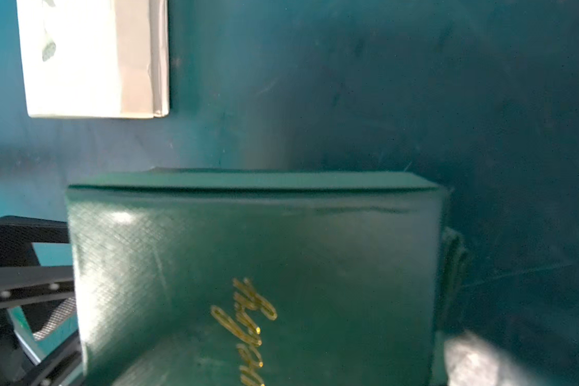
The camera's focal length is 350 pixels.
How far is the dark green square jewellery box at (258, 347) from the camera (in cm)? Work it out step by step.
Actual span ~ 7.7 cm
Endpoints: (83, 346), (432, 349)
Span in the image = sqrt((432 - 83)**2 + (349 - 346)**2) = 349 px
Distance = focal length * actual span / span in the image = 350 * 7.7 / 349 = 7.7 cm
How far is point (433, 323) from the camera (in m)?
0.074
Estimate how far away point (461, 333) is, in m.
0.114
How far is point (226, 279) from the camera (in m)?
0.074
